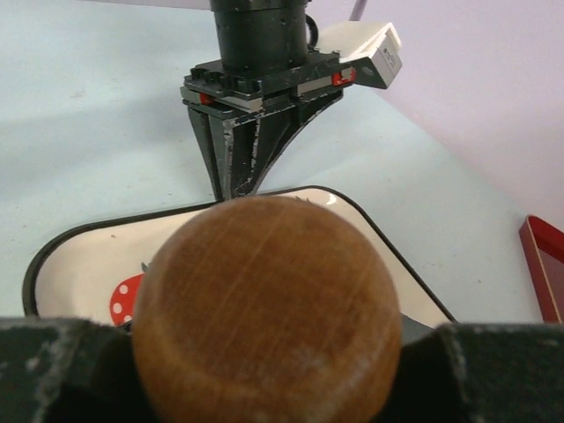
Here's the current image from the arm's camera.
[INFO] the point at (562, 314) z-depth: 39.7 cm.
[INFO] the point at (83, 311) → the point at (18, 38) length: 28.8 cm.
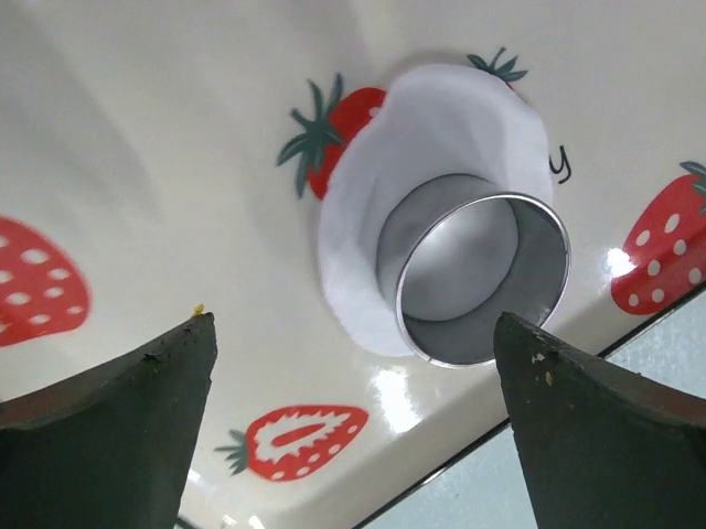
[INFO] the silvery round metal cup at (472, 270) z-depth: 20.4 cm.
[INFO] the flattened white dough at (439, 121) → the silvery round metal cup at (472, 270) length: 6.6 cm.
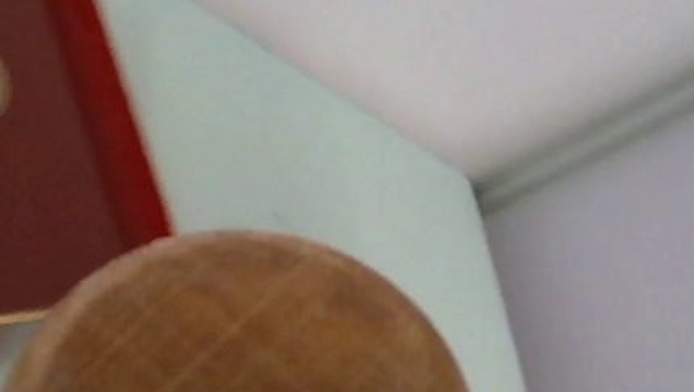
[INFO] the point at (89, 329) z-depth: 6.4 cm.
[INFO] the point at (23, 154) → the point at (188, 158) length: 10.0 cm.
